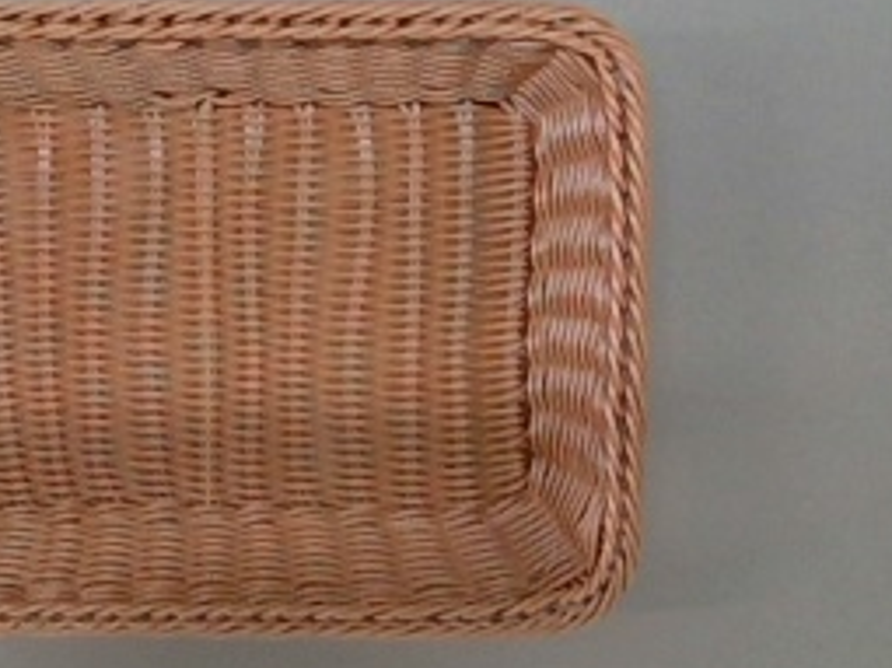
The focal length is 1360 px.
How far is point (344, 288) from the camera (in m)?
0.573
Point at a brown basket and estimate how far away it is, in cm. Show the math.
Location: (197, 29)
Opposite edges: (190, 1), (190, 631)
Size in pixels = 631 − 1 = 630 px
Actual size ≈ 24.3 cm
Depth = focal length × actual size ÷ size in pixels = 1360 × 24.3 ÷ 630 = 52.5 cm
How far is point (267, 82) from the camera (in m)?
0.545
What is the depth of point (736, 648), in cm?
59.9
